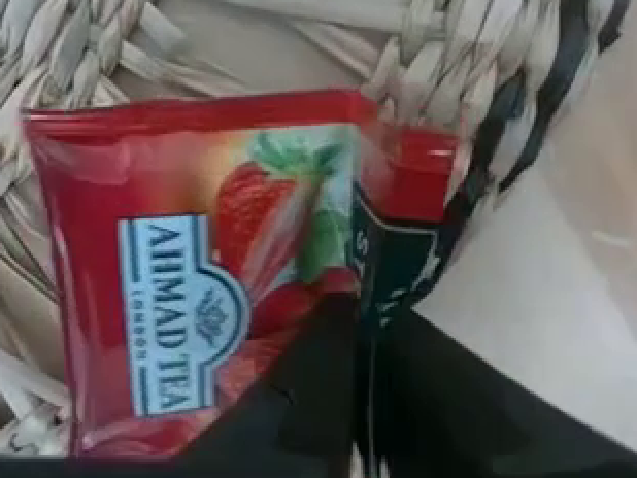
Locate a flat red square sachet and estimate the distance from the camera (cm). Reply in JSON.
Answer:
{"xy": [223, 275], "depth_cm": 9.3}

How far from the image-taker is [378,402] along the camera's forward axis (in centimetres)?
9.4

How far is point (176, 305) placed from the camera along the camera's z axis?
9.4 cm

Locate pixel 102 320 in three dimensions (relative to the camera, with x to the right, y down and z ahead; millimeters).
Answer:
(-30, 11, 94)

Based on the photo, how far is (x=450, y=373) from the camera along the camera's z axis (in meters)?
0.08

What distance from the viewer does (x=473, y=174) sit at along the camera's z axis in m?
0.10

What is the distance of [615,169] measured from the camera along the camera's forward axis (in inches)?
4.02

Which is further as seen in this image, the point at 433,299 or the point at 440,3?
the point at 433,299

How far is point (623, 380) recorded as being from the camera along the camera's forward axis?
0.12 m

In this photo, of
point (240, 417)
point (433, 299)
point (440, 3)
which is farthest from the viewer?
point (433, 299)

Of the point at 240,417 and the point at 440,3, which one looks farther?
the point at 440,3

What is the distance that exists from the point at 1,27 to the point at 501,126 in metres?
0.07

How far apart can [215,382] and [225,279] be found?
15mm

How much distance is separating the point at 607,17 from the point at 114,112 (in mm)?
69

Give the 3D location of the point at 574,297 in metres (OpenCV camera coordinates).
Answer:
(0.041, 0.009, 0.110)

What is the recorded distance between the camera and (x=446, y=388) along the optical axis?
74 mm

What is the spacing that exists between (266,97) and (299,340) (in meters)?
0.03

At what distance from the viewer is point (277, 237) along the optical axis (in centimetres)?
9.3
